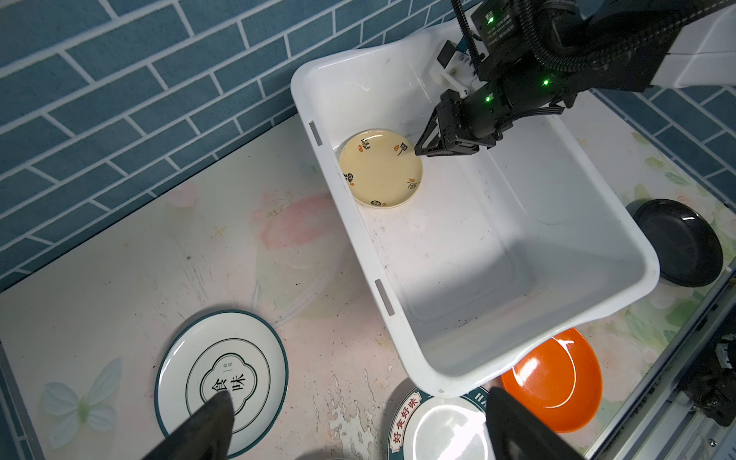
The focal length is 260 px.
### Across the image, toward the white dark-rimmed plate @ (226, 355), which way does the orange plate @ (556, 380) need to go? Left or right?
Left

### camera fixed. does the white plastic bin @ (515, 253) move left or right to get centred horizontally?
Left

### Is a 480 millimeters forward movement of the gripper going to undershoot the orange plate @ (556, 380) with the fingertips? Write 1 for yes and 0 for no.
0

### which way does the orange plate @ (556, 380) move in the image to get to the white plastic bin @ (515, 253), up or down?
Up

